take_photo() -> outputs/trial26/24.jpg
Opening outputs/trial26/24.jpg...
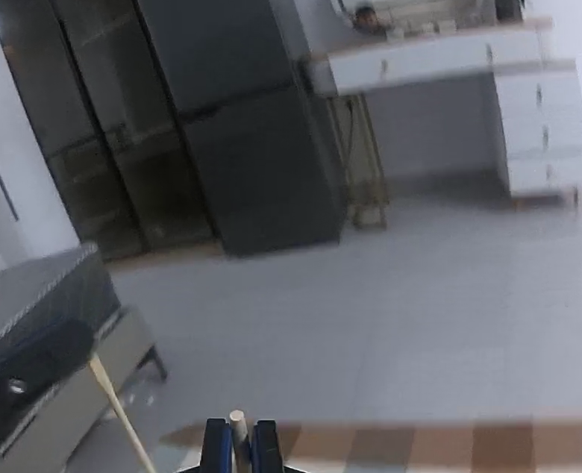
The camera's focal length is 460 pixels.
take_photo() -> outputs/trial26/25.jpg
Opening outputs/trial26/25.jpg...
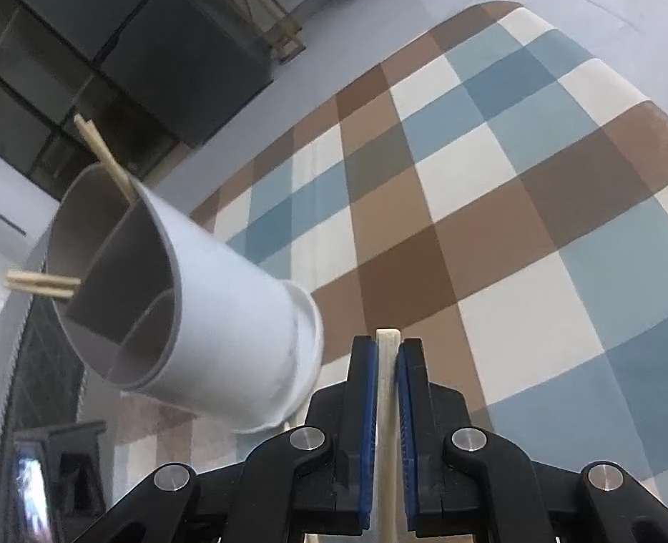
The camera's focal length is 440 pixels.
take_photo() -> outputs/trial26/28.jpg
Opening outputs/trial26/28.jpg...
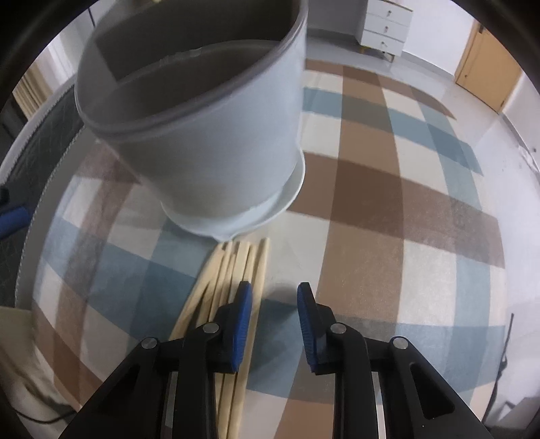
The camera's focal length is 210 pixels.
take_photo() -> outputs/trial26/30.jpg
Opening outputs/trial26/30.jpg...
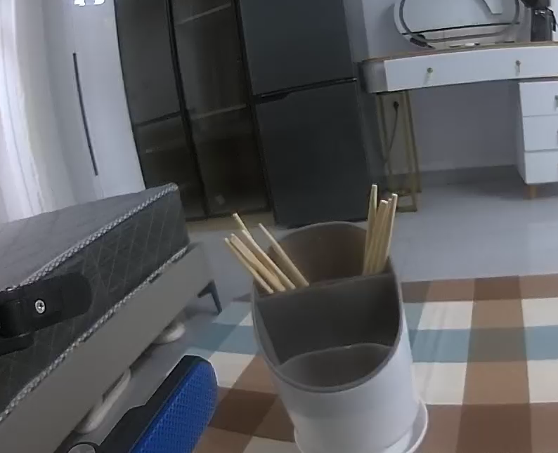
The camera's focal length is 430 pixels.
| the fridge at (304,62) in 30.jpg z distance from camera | 1.80 m. |
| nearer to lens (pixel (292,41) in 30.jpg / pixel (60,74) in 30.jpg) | Pixel (292,41) in 30.jpg. |
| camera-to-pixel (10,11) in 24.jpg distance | 1.74 m. |
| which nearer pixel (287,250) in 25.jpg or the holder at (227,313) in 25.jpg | The holder at (227,313) in 25.jpg. |
